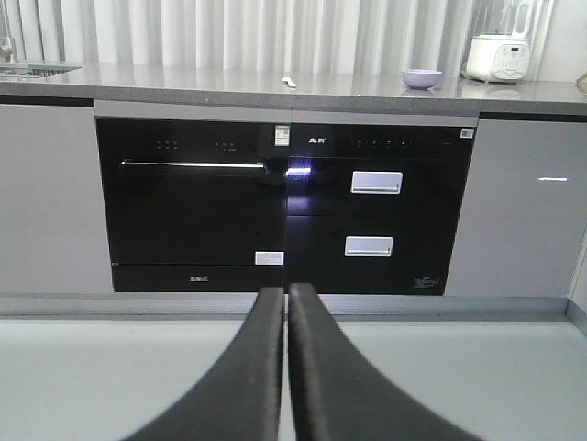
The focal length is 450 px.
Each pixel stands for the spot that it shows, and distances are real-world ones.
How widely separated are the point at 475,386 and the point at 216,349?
2.721 feet

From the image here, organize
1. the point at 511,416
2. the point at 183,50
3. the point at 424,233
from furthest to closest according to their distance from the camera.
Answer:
the point at 183,50, the point at 424,233, the point at 511,416

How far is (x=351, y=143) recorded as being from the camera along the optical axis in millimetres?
1428

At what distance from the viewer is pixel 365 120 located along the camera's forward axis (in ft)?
4.593

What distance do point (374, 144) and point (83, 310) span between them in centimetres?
115.8

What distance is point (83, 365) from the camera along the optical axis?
4.604 ft

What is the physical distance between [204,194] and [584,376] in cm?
137.6

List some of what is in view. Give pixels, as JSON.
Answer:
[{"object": "worktop", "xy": [183, 86]}]

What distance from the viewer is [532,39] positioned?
188.5 centimetres

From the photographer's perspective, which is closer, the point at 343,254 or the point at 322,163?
the point at 322,163

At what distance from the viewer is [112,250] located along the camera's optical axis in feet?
4.965

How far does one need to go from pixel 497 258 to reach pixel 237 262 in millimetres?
929

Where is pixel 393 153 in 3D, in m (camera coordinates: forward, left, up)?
(1.450, -0.354, 0.148)

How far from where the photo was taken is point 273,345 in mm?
91

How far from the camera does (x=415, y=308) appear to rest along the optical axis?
171.7cm

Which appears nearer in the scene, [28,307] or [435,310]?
[28,307]

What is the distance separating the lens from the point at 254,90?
4.475ft

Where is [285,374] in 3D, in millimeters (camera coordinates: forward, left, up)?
(111, -1, -42)
